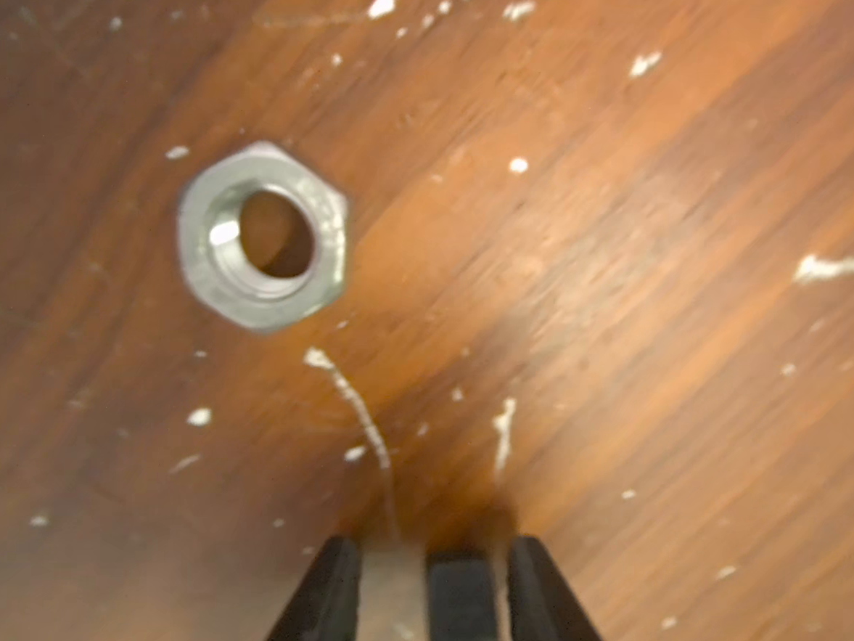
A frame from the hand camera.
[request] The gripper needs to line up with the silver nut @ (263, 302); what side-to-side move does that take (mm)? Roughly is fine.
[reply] left by 24
